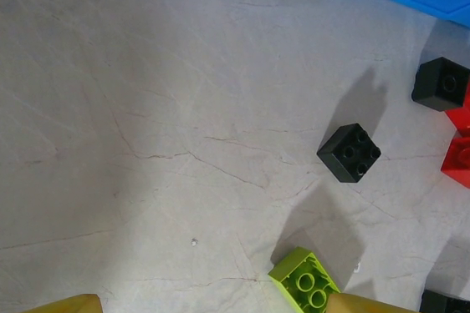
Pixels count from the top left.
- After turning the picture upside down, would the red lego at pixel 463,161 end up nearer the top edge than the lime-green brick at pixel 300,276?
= no
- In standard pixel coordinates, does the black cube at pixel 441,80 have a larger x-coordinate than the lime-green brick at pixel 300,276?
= yes
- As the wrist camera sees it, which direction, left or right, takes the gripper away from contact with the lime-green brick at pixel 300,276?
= left
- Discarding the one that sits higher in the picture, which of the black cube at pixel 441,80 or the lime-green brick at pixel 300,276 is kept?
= the lime-green brick
